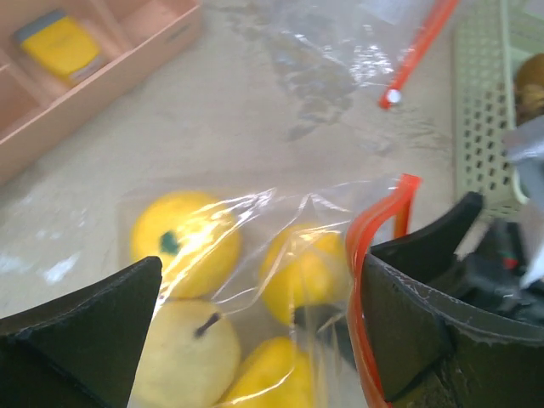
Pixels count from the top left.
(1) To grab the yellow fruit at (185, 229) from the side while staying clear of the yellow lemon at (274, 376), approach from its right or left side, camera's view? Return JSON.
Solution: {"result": "left"}
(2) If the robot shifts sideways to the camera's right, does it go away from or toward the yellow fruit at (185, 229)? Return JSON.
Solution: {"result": "away from"}
